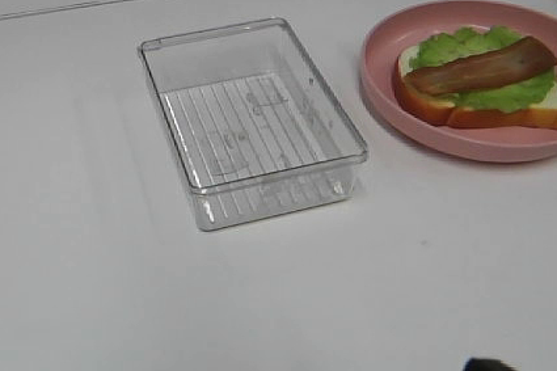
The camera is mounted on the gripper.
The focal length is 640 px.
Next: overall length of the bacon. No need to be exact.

12 cm

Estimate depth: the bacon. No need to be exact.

54 cm

